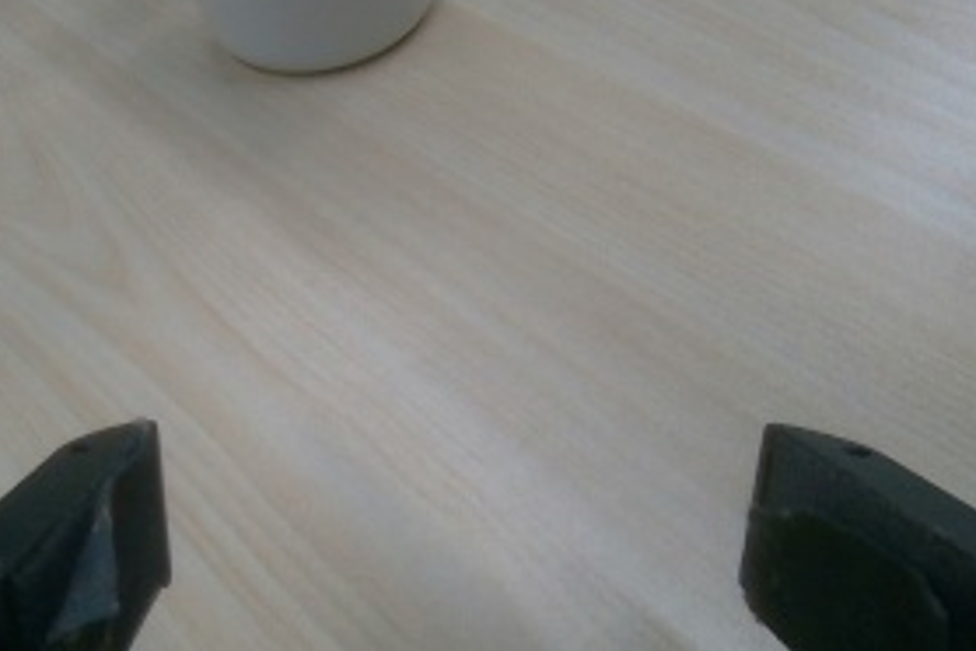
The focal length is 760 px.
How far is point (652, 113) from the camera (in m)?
0.188
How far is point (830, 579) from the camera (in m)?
0.081
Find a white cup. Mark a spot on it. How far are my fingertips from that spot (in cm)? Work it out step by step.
Where the fingertips would meet: pixel (443, 453), depth ≈ 11.2 cm
White cup: pixel (295, 33), depth ≈ 20.2 cm
Ahead = object depth - fingertip depth = 20.2 - 11.2 = 9.0 cm
Right of the fingertips ≈ -3.2 cm
Down from the fingertips ≈ -10.7 cm
Total distance = sqrt(ahead^2 + right^2 + down^2) = sqrt(9.0^2 + (-3.2)^2 + (-10.7)^2) = 14.3 cm
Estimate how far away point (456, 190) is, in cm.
18.4
